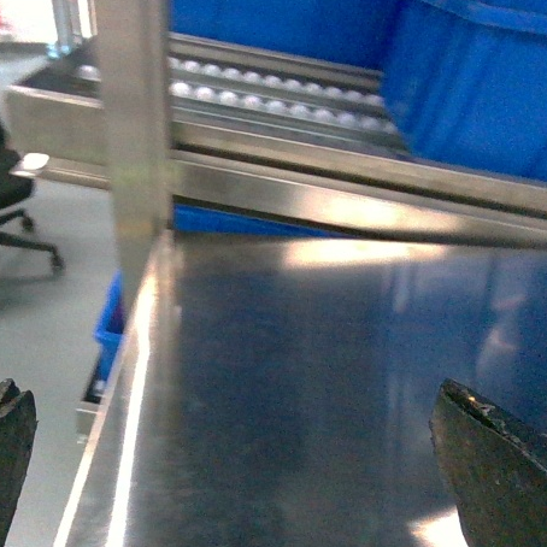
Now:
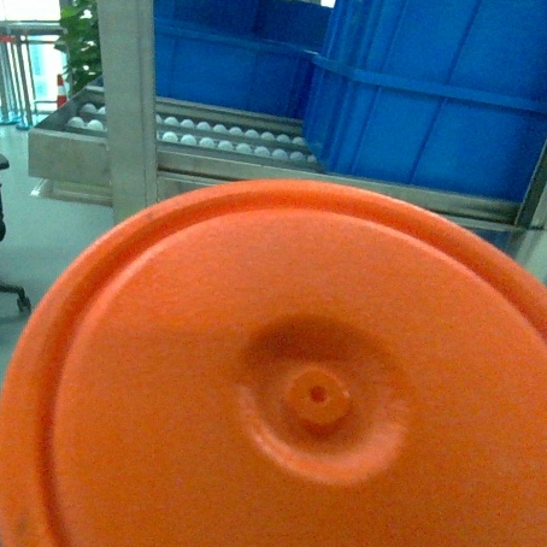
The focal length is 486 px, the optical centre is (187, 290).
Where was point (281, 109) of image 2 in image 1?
[358, 53]
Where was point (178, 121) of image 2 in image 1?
[220, 70]
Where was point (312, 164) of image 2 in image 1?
[392, 137]
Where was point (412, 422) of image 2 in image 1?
out of view
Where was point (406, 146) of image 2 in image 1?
[535, 121]
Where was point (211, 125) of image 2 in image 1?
[262, 77]
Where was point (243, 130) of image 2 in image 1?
[304, 84]
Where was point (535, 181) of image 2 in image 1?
out of view
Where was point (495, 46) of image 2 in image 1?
out of view
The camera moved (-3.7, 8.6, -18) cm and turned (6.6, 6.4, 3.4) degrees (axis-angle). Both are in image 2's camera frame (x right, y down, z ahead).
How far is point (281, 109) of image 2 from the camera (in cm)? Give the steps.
Same point in image 1: (358, 53)
Lens distortion: small
With the camera's turn undone = (358, 53) rotated by (-6.6, -6.4, -3.4) degrees = (281, 117)
Shift in y = 117 - 109 = 8 px, too small to triangulate
Estimated depth ~ 119.3 cm
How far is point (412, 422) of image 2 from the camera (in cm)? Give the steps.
Same point in image 1: out of view, so can't triangulate
Estimated depth ~ 7.0 cm
